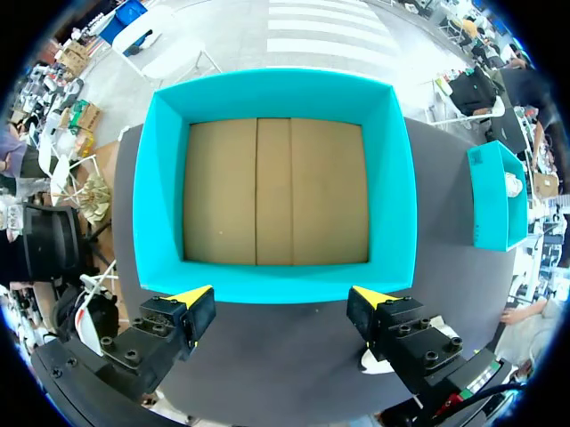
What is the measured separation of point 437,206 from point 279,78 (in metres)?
0.43

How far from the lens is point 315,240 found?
33.1 cm

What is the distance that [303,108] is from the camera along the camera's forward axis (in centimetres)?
29.4

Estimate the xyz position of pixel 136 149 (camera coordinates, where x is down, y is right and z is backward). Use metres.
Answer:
(-0.165, -0.353, -0.331)

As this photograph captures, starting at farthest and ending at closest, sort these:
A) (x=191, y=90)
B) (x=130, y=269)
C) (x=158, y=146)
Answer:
(x=130, y=269) → (x=158, y=146) → (x=191, y=90)

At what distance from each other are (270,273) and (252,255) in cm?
5.9

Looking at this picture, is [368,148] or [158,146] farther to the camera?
[368,148]

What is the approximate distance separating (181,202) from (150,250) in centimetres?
12.7

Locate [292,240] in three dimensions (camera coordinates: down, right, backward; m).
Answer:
(0.040, 0.017, -0.330)

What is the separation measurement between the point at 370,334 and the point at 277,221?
26.7 cm

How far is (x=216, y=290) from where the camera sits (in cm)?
21.1

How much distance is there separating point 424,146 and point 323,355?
0.55 m

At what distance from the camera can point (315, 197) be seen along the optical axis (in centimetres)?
33.1

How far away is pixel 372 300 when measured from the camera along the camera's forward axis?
0.269 ft

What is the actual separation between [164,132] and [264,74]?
7.22 inches

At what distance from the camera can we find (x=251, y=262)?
0.33 m

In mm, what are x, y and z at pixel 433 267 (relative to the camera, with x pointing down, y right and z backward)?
(121, 369, -343)

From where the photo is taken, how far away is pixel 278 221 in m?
0.33

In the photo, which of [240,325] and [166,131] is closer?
[166,131]

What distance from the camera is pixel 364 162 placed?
1.095 ft

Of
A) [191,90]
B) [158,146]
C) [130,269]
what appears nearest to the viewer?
[191,90]

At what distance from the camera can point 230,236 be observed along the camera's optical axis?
0.33 meters

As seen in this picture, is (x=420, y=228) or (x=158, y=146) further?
(x=420, y=228)
